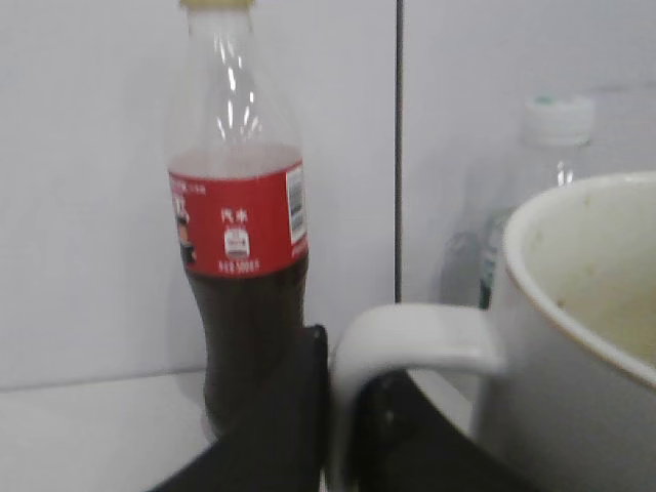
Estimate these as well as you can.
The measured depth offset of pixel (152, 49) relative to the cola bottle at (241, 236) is 54 millimeters.
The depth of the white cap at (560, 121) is 231 millimeters.
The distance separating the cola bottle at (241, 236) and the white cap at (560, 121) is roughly 153 millimeters.
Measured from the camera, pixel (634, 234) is 111 millimeters away.
